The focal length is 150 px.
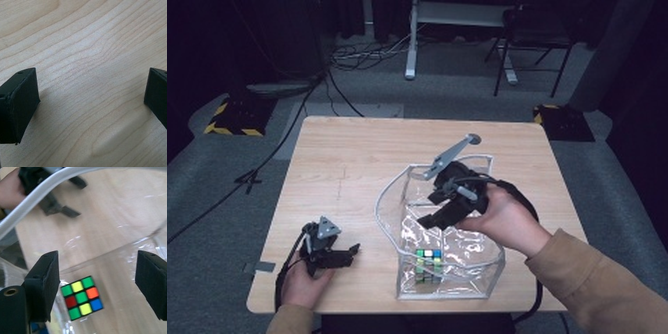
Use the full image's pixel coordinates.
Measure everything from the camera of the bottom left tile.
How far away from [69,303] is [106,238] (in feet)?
0.506

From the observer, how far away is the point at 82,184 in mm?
337

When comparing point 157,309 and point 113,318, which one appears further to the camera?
point 113,318

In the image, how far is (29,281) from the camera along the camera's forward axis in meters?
0.067

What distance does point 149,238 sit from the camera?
311 mm

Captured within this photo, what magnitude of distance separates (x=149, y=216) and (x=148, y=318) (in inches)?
8.04

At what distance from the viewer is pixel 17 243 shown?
1.100ft

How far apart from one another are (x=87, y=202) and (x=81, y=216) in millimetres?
38

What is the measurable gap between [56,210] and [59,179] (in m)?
0.154

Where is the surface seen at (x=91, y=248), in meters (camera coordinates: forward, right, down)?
(0.320, 0.017, -0.004)

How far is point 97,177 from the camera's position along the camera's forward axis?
0.358 m

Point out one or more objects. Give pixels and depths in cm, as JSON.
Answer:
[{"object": "scrambled colour cube", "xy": [83, 298], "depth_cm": 24.0}]

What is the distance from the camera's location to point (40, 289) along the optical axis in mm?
68

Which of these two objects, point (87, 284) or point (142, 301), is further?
point (142, 301)

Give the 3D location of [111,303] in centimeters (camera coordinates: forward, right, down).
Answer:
(28.9, 5.3, 10.0)

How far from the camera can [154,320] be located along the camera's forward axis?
27.4 cm

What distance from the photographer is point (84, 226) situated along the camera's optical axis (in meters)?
0.333

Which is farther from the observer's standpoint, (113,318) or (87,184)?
(87,184)
